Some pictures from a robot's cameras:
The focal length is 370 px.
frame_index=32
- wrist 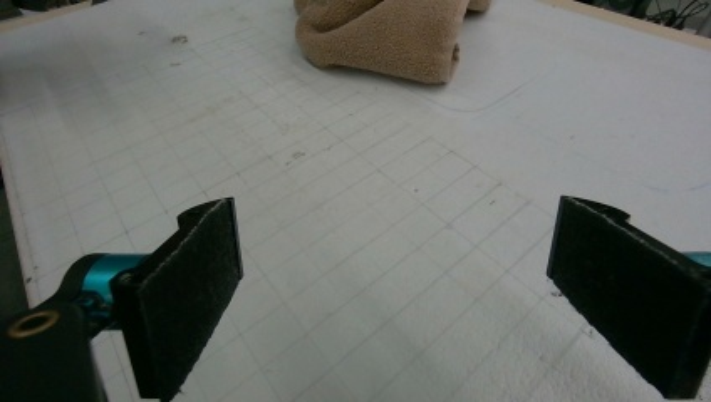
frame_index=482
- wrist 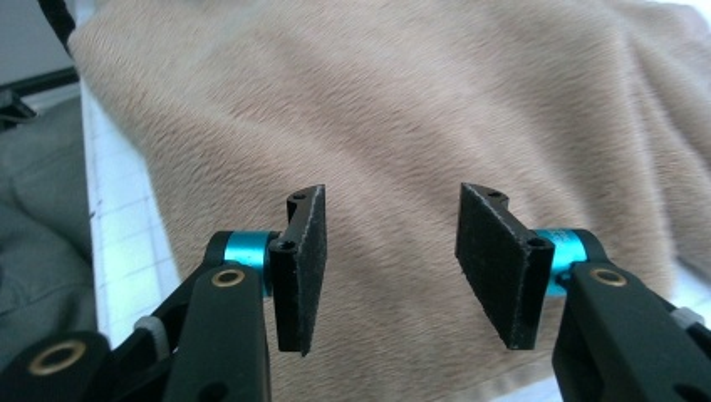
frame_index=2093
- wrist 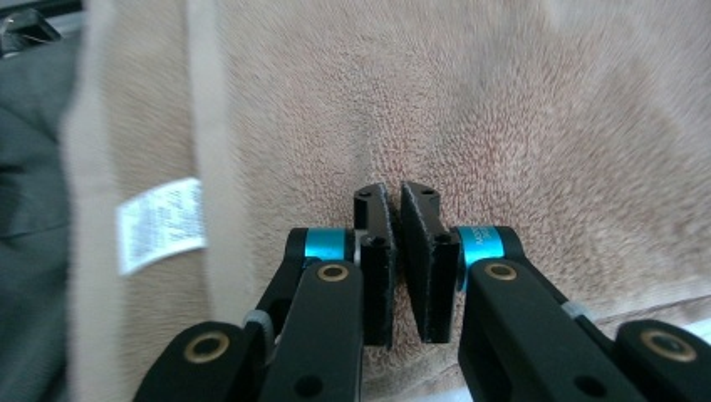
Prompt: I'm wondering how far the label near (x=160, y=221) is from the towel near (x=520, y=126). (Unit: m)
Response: ~0.162 m

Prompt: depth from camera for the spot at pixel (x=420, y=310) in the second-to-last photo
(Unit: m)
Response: Somewhere near 0.147 m.

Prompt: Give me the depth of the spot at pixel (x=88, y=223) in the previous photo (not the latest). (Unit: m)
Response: 0.278 m.

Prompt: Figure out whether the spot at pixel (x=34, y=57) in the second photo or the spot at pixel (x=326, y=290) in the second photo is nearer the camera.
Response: The closer one is the spot at pixel (x=326, y=290) in the second photo.

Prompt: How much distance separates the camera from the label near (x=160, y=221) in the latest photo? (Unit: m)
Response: That's 0.150 m.

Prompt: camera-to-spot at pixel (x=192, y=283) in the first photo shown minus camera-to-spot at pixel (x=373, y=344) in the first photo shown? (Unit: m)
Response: Estimated -0.084 m.

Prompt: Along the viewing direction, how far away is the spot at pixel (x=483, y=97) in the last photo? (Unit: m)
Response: Looks like 0.173 m.

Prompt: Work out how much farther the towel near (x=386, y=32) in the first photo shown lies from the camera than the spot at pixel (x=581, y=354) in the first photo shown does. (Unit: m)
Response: Around 0.123 m, I think.

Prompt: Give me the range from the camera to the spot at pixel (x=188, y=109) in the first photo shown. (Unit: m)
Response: Roughly 0.289 m from the viewpoint.

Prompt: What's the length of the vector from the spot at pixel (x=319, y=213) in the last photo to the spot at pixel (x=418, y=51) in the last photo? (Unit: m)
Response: 0.103 m

